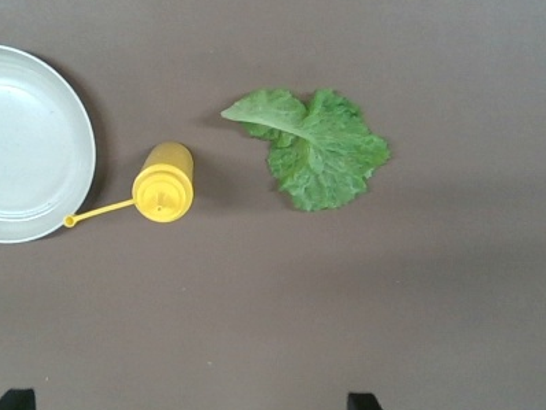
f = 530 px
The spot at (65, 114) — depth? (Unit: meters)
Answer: I'd say 0.518 meters.
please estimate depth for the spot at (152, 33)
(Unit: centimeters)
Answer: That's 51.4 centimeters.
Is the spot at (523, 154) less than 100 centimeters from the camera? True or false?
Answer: True.
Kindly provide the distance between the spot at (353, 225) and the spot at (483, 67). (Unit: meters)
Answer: About 0.206 meters.
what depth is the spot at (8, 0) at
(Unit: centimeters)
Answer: Looks like 49.5 centimeters.
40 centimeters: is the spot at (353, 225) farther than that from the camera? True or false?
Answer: True.
